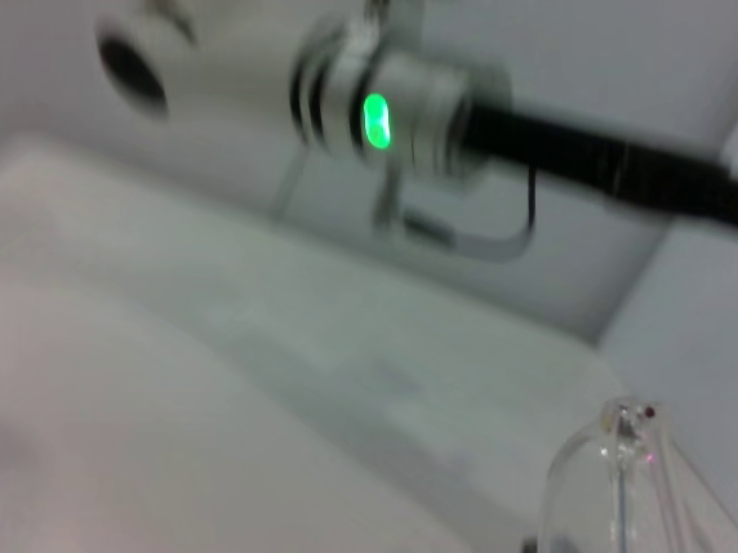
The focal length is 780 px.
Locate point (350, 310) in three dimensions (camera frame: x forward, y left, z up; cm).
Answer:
(63.0, 1.5, -2.7)

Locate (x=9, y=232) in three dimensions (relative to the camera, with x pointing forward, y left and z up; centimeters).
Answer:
(51.4, 23.1, 2.8)

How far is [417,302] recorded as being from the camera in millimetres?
701

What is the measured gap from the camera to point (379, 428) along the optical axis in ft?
1.567

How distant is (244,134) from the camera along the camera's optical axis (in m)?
0.677

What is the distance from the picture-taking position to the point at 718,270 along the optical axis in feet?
2.065

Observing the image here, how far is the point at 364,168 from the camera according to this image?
2.287ft

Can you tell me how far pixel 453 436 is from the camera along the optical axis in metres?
0.500

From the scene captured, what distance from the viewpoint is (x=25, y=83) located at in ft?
2.110

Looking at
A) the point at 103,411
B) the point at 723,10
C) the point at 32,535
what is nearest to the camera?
the point at 32,535

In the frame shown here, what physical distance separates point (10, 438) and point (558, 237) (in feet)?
1.705

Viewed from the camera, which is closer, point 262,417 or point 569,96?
point 262,417

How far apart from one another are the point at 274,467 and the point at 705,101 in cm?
51.2

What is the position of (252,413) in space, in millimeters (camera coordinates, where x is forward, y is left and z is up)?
(440, 65, -77)

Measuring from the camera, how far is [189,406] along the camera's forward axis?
421mm

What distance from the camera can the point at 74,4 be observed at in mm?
624

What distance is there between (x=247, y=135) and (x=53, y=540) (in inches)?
17.12

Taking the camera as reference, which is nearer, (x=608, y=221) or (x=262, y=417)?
(x=262, y=417)

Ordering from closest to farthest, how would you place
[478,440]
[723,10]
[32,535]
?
[32,535] → [478,440] → [723,10]

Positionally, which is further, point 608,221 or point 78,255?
point 608,221

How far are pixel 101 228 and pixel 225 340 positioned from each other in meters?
0.149

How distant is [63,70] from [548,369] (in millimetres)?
467

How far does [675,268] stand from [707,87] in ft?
0.530
